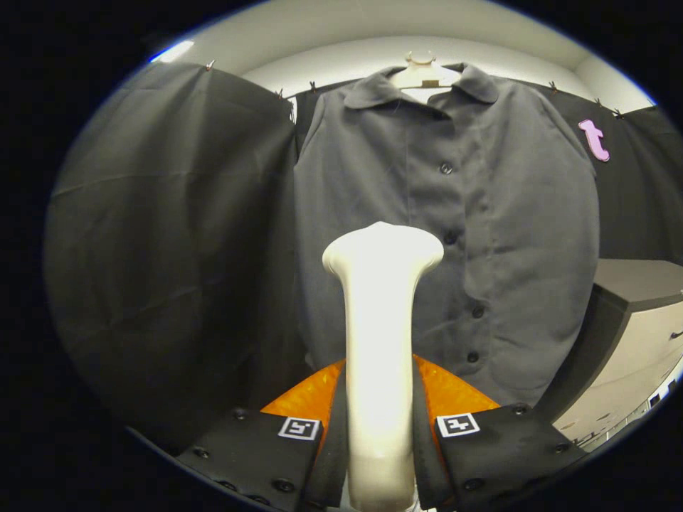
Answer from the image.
Query: Tell me the distance from the camera to the white garment steamer. (Unit: centimeters)
Answer 'unknown' if you can't see it.
Result: 11.8 cm.
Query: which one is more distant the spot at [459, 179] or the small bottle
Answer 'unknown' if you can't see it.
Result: unknown
Query: Is the spot at [395, 205] less than 50 cm from the camera?
Result: Yep.
Query: Where along the depth axis is the spot at [363, 344], counting from the camera, in centimeters?
Result: 11.0 cm.
